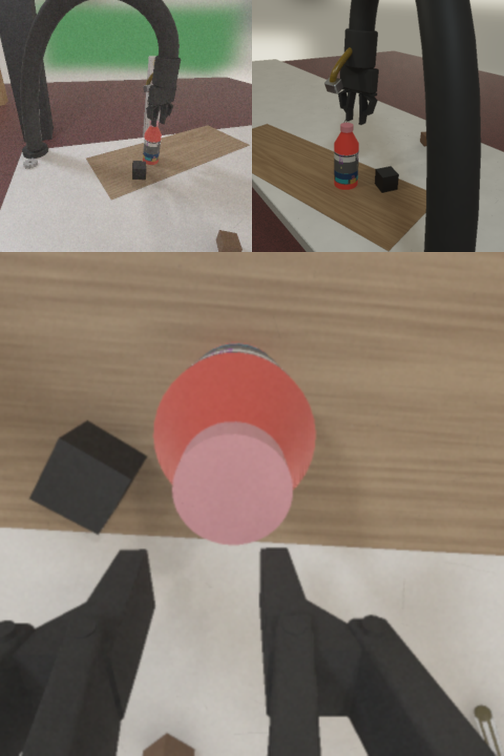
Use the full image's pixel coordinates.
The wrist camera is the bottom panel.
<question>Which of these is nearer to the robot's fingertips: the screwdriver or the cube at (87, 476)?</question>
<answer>Closer one's the cube.</answer>
